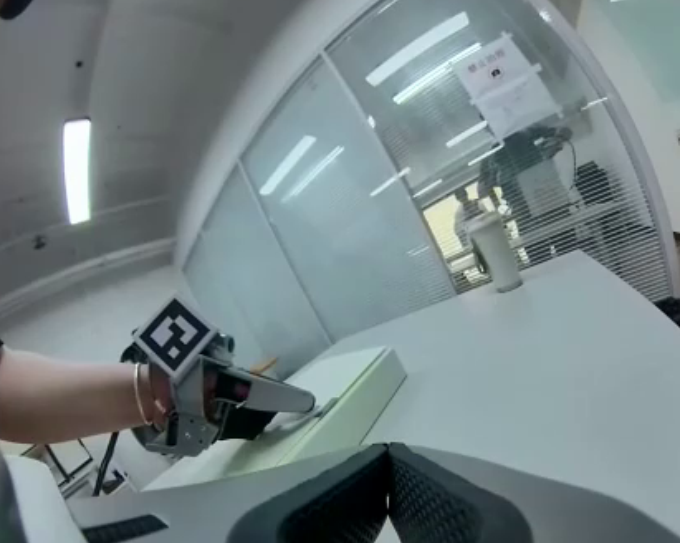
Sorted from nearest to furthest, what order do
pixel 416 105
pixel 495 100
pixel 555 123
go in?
pixel 555 123 → pixel 495 100 → pixel 416 105

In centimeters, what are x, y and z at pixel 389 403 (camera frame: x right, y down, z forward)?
(6.6, 18.5, 31.5)

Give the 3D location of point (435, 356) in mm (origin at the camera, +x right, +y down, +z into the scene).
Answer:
(164, 144, 389)

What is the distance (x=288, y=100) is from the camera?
165.1cm

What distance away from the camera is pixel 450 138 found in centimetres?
110.8

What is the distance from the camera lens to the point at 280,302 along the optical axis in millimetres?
2204

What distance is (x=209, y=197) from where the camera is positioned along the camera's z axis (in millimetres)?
2525

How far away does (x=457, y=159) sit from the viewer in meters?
1.11

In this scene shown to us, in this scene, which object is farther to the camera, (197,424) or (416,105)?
(416,105)

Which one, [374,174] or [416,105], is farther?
[374,174]

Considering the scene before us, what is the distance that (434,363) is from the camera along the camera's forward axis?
0.37 metres

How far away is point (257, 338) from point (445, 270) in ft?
7.07

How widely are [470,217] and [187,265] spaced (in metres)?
3.50

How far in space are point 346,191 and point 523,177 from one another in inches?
38.18

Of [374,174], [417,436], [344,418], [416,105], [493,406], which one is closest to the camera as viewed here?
[493,406]

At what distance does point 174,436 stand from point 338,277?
1.55 meters

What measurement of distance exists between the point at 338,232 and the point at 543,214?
45.95 inches

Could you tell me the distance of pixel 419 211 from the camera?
129.2 cm

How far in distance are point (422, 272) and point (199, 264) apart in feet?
9.17

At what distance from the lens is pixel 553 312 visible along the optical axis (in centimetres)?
29.3

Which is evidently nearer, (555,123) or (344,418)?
(344,418)

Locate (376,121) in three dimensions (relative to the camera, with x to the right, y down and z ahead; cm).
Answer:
(17.3, -83.2, 131.8)

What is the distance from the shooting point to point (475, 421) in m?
0.19
